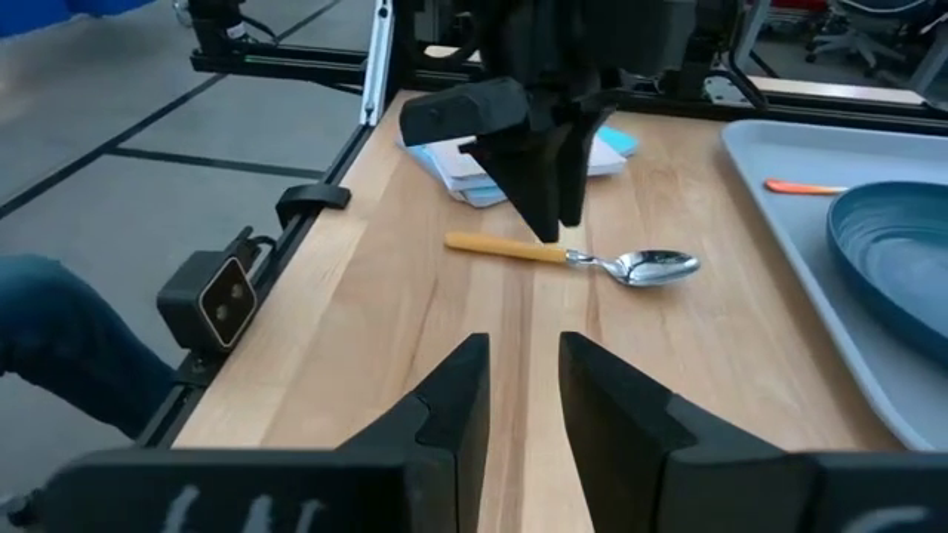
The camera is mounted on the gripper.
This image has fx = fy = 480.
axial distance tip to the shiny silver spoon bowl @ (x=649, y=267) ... 23.0 cm
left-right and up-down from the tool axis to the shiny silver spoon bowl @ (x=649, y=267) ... Right: 11.5 cm and down: 6.4 cm
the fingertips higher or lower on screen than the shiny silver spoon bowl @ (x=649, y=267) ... Lower
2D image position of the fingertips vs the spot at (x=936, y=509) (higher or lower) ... Higher
